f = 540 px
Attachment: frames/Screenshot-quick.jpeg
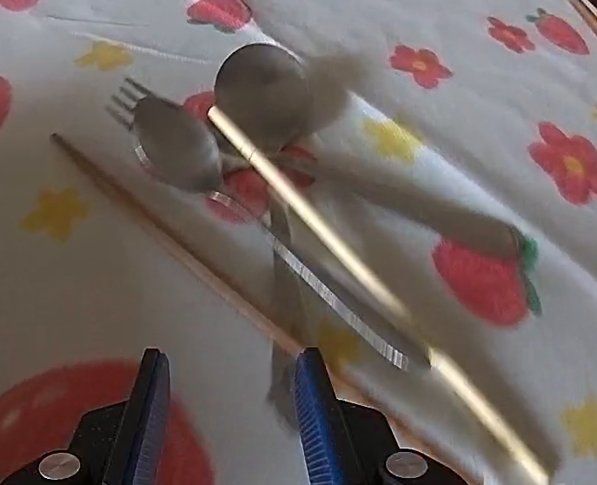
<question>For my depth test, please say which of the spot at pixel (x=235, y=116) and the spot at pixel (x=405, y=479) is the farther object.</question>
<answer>the spot at pixel (x=235, y=116)</answer>
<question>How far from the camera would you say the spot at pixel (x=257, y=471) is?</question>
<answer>15.2 cm</answer>
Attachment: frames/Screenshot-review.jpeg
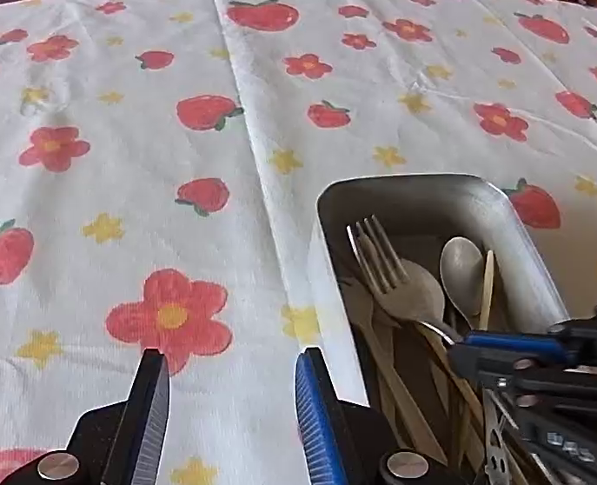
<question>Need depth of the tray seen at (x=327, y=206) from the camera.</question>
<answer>29.4 cm</answer>
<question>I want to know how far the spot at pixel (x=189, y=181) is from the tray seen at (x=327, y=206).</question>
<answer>11.9 cm</answer>
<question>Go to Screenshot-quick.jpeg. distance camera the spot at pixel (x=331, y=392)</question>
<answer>10.6 cm</answer>
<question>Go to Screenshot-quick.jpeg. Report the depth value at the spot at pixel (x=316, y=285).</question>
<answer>19.0 cm</answer>
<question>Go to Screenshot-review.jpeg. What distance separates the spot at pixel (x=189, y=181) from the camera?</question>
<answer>36.7 cm</answer>
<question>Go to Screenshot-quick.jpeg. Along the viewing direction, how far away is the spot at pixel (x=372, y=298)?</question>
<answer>19.2 cm</answer>
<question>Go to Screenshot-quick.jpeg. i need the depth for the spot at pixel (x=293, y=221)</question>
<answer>20.3 cm</answer>
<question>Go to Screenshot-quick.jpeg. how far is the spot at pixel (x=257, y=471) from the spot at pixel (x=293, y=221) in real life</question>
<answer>9.3 cm</answer>
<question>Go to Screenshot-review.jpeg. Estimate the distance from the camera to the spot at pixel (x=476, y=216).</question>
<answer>32.9 cm</answer>
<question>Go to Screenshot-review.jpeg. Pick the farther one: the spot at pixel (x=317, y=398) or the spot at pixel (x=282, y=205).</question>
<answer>the spot at pixel (x=282, y=205)</answer>
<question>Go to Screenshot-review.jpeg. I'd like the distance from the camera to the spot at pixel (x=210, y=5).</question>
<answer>55.6 cm</answer>
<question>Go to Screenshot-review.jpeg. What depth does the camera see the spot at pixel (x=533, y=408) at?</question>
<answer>17.0 cm</answer>
